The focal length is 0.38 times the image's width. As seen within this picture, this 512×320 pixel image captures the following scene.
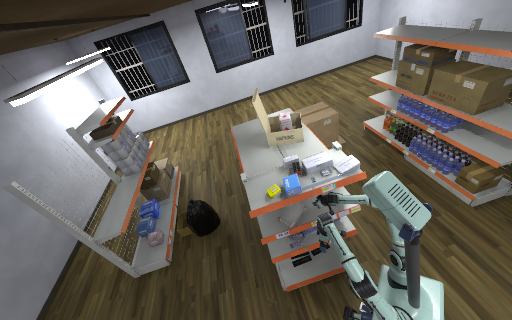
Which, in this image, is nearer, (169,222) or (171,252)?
(171,252)

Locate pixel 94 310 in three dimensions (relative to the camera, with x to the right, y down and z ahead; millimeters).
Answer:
(-1800, 1677, 2305)

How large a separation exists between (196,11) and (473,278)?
5.925 meters

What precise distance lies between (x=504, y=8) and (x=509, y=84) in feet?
8.585

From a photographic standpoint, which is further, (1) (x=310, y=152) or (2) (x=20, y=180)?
(2) (x=20, y=180)

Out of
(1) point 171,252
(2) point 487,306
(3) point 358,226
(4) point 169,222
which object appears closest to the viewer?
(2) point 487,306

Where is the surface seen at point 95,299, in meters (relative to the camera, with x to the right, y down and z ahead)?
(-1.863, 1.619, 2.401)

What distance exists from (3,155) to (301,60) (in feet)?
19.307

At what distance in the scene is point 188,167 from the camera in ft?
13.135

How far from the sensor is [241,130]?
7.028 ft

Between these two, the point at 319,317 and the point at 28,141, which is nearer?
the point at 319,317

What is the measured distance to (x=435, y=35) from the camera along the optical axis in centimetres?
211.7

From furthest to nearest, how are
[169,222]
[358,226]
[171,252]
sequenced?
[169,222] > [171,252] > [358,226]

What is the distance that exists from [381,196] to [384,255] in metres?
1.704

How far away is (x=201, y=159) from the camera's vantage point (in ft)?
13.475

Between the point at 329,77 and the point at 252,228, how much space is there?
4.837 meters

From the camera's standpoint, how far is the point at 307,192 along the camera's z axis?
124.3 centimetres

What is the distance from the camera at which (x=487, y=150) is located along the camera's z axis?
1956 mm

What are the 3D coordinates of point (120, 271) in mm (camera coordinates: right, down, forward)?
(-1707, 1404, 2605)

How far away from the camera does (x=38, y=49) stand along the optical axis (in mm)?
3555

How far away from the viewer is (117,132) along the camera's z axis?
2513 mm

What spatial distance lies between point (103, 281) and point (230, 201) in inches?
71.65

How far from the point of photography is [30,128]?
9.718 ft
